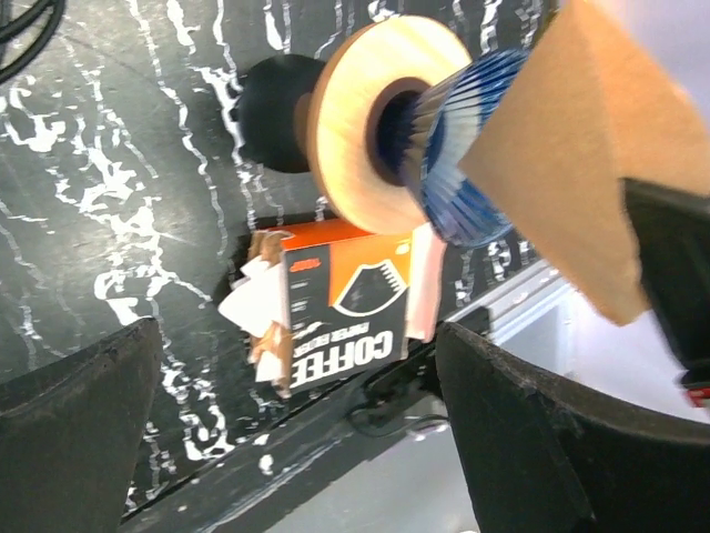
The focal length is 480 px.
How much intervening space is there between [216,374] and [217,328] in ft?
0.150

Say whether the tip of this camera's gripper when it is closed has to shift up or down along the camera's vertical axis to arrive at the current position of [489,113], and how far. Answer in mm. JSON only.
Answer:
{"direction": "up", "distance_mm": 82}

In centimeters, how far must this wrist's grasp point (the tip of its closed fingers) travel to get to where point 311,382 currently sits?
28.3

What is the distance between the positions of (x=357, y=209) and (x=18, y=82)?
0.221 meters

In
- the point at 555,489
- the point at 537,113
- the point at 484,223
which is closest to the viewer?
the point at 555,489

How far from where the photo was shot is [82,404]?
0.091m

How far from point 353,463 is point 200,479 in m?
0.192

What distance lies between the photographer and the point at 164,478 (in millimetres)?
415

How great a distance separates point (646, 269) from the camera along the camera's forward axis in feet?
0.674

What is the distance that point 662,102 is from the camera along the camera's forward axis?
0.174 m

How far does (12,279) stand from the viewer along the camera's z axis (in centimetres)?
29.9

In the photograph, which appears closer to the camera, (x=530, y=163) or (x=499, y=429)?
(x=499, y=429)

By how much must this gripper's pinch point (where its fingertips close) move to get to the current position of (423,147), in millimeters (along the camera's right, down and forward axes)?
(49, -73, 75)

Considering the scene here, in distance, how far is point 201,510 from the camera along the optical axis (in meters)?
0.455

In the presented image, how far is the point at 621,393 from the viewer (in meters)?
0.764

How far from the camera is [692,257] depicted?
0.191 metres

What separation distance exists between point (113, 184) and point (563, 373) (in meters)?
0.738

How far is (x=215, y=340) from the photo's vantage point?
40.6cm

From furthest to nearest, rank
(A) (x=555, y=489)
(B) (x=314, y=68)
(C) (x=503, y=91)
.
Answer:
(B) (x=314, y=68) → (C) (x=503, y=91) → (A) (x=555, y=489)

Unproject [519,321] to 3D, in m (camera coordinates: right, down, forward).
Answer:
(0.225, 0.076, 0.686)

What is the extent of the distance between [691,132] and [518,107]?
6.0cm

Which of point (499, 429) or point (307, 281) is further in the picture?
point (307, 281)

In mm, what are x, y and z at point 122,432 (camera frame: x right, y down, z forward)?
(-57, 41, 112)

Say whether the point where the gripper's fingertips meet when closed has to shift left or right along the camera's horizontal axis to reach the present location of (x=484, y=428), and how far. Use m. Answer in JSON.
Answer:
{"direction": "right", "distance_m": 0.047}

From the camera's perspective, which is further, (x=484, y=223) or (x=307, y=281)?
(x=307, y=281)

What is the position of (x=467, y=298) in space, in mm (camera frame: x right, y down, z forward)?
(135, 39, 602)

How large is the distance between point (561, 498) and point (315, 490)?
0.514 metres
